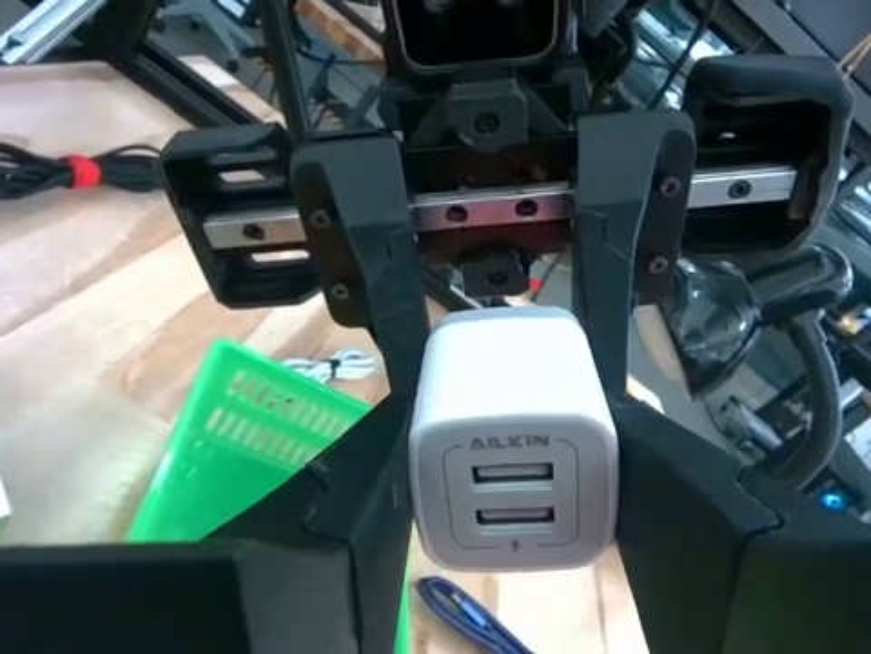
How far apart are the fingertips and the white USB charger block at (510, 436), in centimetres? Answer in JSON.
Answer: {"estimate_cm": 2.6}
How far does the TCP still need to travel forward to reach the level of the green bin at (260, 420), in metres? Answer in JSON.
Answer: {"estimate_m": 0.182}
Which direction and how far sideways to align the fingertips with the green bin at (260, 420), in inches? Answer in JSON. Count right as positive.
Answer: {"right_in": -4.7}
